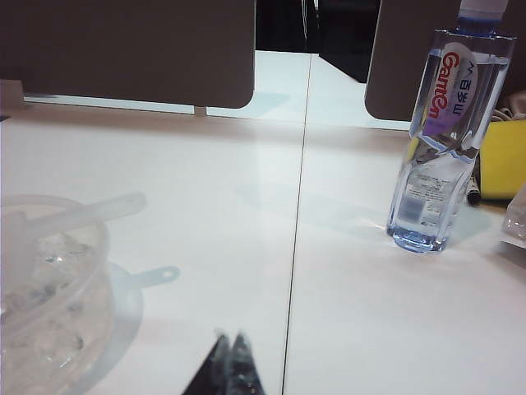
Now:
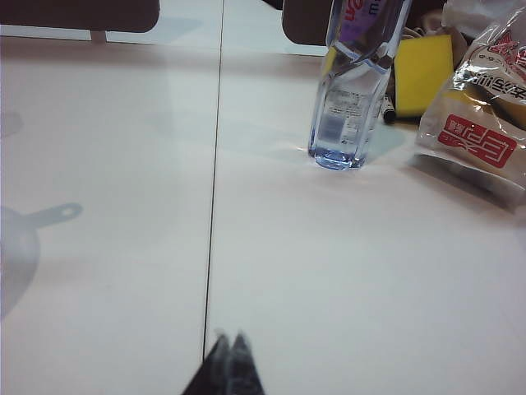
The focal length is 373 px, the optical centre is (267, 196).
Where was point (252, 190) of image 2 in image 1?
[330, 267]
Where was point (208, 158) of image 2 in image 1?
[289, 231]
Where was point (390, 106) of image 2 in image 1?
[475, 187]
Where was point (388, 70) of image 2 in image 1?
[473, 159]
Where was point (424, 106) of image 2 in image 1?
[512, 191]
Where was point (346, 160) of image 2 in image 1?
[427, 242]
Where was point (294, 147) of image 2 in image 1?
[373, 225]
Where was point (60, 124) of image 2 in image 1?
[165, 191]
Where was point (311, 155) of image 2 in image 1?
[390, 234]
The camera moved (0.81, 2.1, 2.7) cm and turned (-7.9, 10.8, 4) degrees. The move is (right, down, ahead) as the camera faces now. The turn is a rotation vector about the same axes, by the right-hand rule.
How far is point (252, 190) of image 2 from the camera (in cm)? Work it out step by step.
Match in image 1: (330, 267)
Lens distortion: small
Without the rotation = (330, 267) rotated by (7.9, -10.8, -4) degrees = (261, 212)
Parallax in y = 212 - 190 = 22 px
Pixels from centre = 212 - 196 = 16 px
Depth = (focal length × move down - pixels from centre × move ahead) / parallax = (373 × 2.1 - 16 × 2.7) / 22 = (783.3 - 43.2) / 22 = 740.1 / 22 = 33.6 cm
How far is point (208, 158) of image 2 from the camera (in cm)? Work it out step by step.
Match in image 1: (289, 231)
Lens distortion: small
Without the rotation = (289, 231) rotated by (7.9, -10.8, -4) degrees = (219, 180)
Parallax in y = 180 - 158 = 22 px
Pixels from centre = 180 - 196 = -16 px
Depth = (focal length × move down - pixels from centre × move ahead) / parallax = (373 × 2.1 - (-16) × 2.7) / 22 = (783.3 - (-43.2)) / 22 = 826.5 / 22 = 37.6 cm
